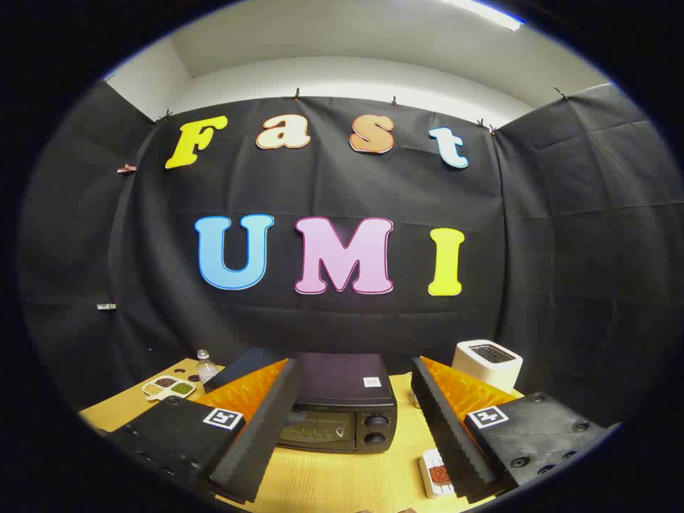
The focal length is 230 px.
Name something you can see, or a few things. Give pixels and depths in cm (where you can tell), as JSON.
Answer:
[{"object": "clear plastic bottle", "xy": [206, 366]}, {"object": "white slot toaster", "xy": [488, 362], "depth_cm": 41.3}, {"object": "divided white dish", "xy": [169, 387]}, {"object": "black toaster oven", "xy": [341, 402], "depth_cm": 29.2}, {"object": "wooden desk", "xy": [326, 478]}, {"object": "food", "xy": [438, 474]}]

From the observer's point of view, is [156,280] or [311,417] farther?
[156,280]

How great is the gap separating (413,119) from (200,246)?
1165mm

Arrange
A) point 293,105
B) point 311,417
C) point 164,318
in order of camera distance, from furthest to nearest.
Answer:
point 293,105 → point 164,318 → point 311,417

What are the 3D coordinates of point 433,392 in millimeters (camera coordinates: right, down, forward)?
(43, 75, 89)

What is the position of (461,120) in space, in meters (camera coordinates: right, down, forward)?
(0.647, -0.886, 0.968)

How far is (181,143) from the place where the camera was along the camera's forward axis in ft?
2.663

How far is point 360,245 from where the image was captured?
854mm

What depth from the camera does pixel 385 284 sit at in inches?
33.26

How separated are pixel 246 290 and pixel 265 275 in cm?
9.8

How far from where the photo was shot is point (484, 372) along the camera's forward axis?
15.94 inches

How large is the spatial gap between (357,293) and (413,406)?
19.14 inches

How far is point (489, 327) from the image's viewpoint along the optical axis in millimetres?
865

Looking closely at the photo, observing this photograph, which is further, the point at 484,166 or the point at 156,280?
the point at 484,166

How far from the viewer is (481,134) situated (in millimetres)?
972

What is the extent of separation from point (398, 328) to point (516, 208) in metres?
0.866

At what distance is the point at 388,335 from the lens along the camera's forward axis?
81.6 cm

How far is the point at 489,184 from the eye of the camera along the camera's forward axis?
945mm
